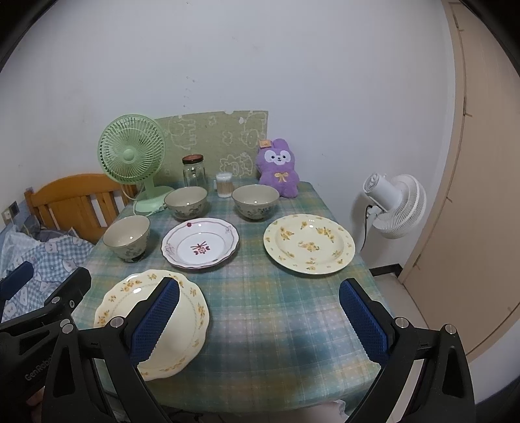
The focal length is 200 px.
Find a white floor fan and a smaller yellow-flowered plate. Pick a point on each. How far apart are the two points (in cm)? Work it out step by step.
White floor fan: at (395, 202), depth ≈ 65.5 cm
Smaller yellow-flowered plate: at (309, 243), depth ≈ 46.4 cm
Difference in the image plane ≈ 43.8 cm
Depth difference = 65.5 − 46.4 = 19.1 cm
Total distance = √(difference in the image plane² + depth difference²) = √(43.8² + 19.1²) = 47.8 cm
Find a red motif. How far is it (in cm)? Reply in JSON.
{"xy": [200, 242], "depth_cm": 45.9}
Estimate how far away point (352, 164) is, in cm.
77.9
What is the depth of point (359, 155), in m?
0.757
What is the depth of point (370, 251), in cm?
112.4
